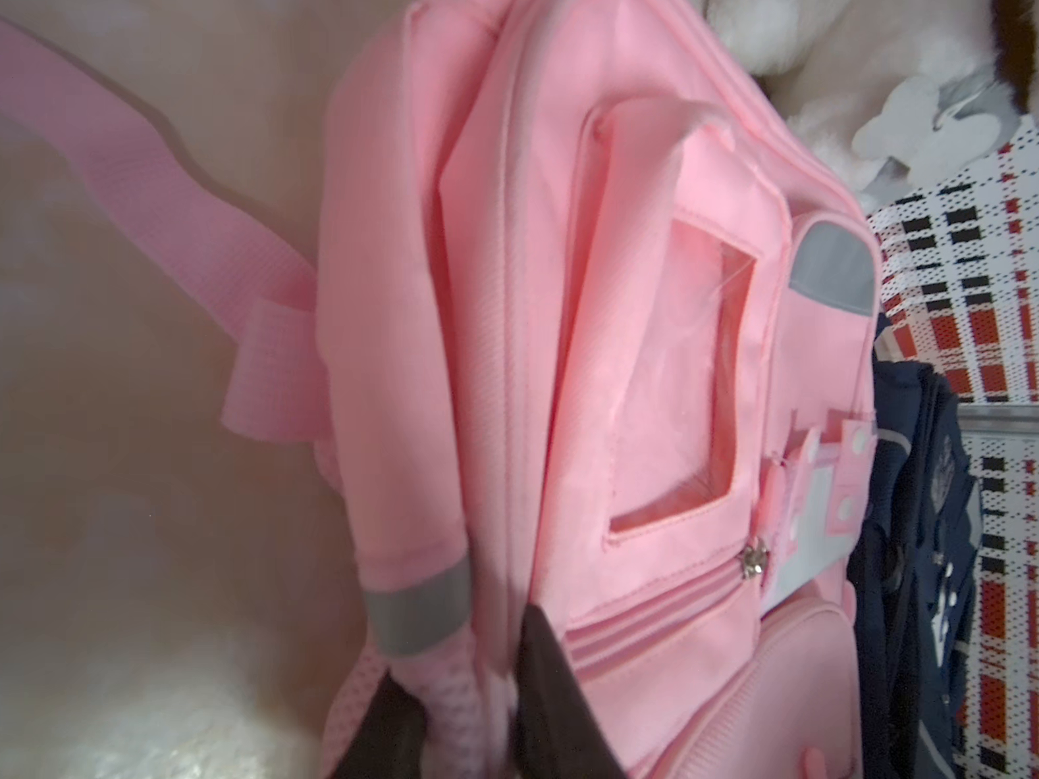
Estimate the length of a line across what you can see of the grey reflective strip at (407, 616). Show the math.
Physical span ≈ 1.6 cm
Edge pixels: (371, 629), (470, 595)
Span in the image = √((470 − 371)² + (629 − 595)²) = 105 px
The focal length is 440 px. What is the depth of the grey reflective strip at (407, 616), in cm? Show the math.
Depth = focal length × physical span / span in the image = 440 × 1.6 / 105 = 6.7 cm
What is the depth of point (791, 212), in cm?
19.7
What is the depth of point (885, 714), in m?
0.317
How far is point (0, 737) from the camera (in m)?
0.087
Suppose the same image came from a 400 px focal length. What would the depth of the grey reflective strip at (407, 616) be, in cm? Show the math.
Depth = focal length × physical span / span in the image = 400 × 1.6 / 105 = 6.1 cm
